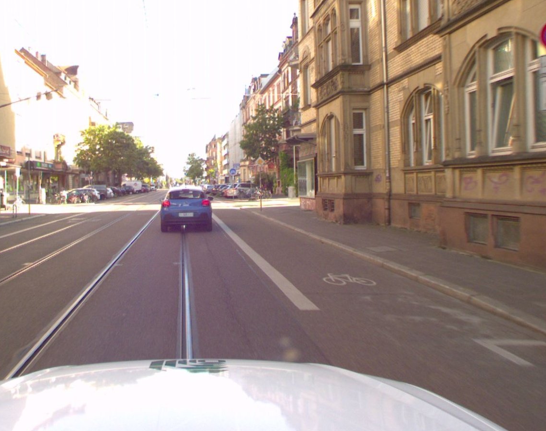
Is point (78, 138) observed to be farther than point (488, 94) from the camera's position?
Yes

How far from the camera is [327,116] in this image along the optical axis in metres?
18.7

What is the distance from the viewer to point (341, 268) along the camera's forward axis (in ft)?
29.3

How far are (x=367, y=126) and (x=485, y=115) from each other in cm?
769

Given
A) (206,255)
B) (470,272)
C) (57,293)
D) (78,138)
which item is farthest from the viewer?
(78,138)

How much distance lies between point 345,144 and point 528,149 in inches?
335

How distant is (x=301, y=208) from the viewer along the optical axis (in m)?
26.5

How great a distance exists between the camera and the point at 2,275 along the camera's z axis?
25.0ft

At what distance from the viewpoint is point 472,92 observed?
1041cm

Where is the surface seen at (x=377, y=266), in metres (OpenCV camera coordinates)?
(1.83, 0.93, 9.42)

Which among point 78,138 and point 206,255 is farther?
point 78,138

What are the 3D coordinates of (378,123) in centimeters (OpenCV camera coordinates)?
(337, -311, 1657)

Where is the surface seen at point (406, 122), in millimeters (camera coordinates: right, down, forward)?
(3885, -2843, 15157)

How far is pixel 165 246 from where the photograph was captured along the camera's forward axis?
11.3m

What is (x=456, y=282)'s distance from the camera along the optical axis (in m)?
7.55

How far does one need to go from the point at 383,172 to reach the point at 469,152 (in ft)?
19.3

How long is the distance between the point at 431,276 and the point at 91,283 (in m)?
5.34

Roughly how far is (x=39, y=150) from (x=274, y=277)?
52922mm

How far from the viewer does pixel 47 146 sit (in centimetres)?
5529

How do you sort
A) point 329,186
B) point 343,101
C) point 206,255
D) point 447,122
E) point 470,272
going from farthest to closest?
1. point 329,186
2. point 343,101
3. point 447,122
4. point 206,255
5. point 470,272

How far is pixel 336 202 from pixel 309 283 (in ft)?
34.1

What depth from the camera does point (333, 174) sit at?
18.1 meters

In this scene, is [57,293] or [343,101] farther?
[343,101]
